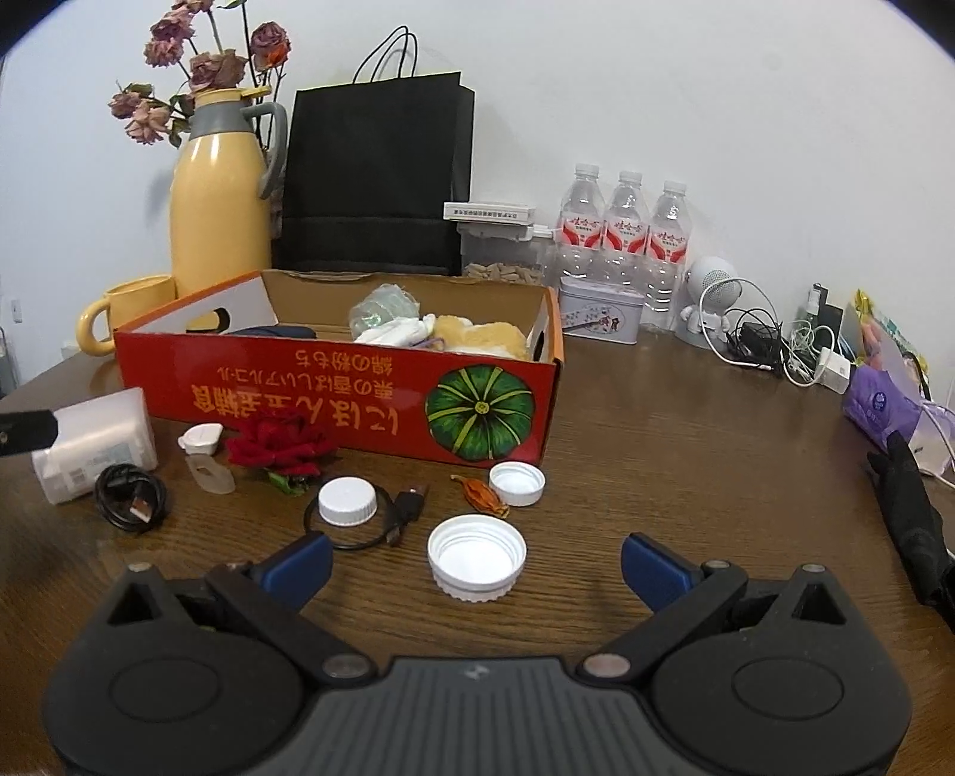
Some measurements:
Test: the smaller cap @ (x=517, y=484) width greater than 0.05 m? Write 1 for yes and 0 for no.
0
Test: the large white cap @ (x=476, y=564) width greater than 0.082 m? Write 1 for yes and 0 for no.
0
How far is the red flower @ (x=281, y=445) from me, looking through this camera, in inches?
8.8 in
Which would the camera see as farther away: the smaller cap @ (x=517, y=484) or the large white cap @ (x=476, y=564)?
the smaller cap
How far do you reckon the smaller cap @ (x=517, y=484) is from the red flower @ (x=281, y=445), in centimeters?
12.9 cm
